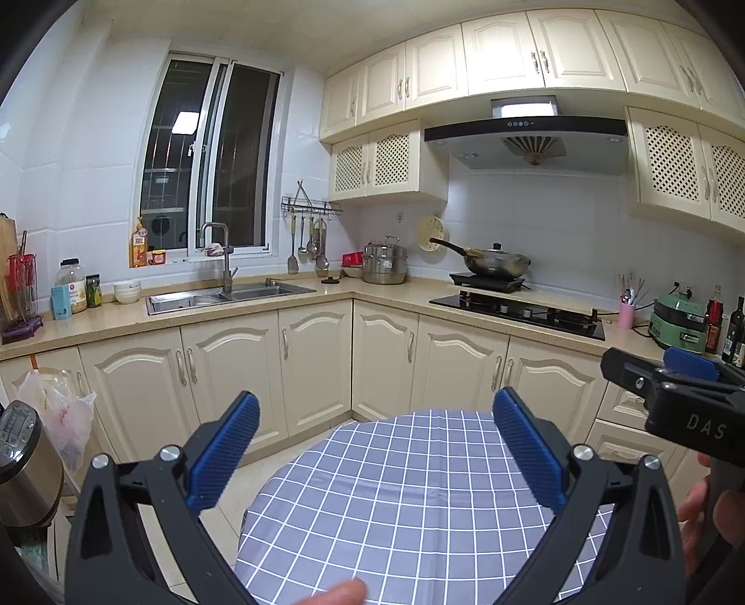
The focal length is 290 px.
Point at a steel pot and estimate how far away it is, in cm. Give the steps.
Location: (384, 265)
Opposite edges: (363, 260), (407, 261)
Size in the image = √((407 − 363)² + (261 − 260)²) = 44 px
Actual size ≈ 27.2 cm
Distance from the camera = focal length × actual size ÷ size in the image = 290 × 27.2 ÷ 44 = 179.3 cm
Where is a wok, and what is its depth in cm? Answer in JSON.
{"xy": [494, 263], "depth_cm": 116.9}
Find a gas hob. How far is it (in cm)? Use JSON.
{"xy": [517, 312], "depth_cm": 102.7}
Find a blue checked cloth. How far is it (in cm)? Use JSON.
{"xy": [410, 503], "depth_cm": 32.6}
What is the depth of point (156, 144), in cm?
105.8
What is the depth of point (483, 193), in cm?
145.5
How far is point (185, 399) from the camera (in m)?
0.90
